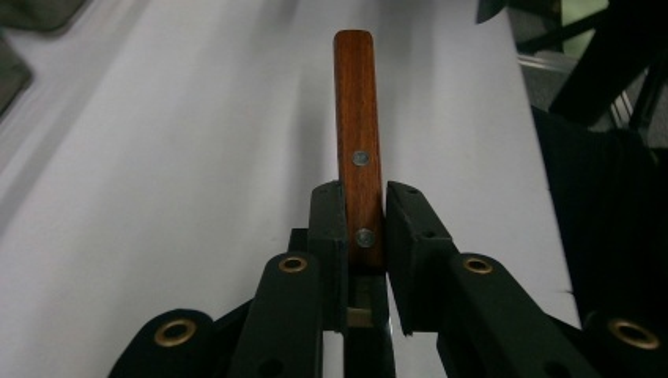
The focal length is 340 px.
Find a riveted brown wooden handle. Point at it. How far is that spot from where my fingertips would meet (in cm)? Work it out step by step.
Where the fingertips would meet: pixel (363, 211), depth ≈ 11.4 cm
Riveted brown wooden handle: pixel (353, 41), depth ≈ 12.1 cm
Ahead = object depth - fingertip depth = 12.1 - 11.4 = 0.7 cm
Right of the fingertips ≈ -0.3 cm
Down from the fingertips ≈ -6.0 cm
Total distance = √(ahead² + right² + down²) = √(0.7² + (-0.3)² + (-6.0)²) = 6.0 cm
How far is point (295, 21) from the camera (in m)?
0.21
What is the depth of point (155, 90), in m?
0.17
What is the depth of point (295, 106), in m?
0.18
